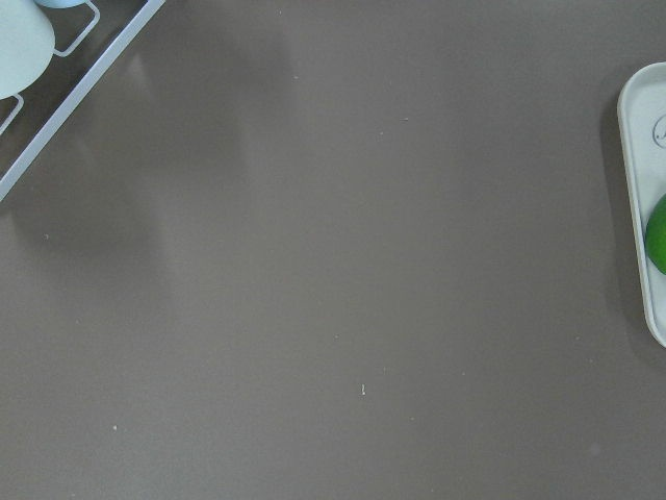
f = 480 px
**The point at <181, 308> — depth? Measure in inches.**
14.4

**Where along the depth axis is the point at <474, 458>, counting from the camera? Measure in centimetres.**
36.1

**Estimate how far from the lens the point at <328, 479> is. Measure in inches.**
14.2

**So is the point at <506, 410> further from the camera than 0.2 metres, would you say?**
yes

